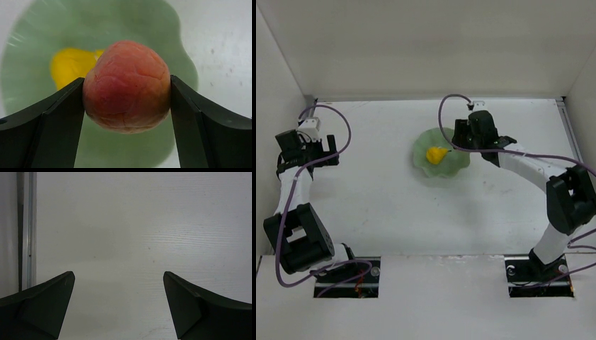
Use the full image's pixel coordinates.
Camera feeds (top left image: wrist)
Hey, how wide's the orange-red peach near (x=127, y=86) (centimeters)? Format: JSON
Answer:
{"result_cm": 5}
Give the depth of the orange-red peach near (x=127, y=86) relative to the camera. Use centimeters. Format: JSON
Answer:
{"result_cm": 12}
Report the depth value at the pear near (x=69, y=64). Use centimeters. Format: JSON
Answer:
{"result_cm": 24}
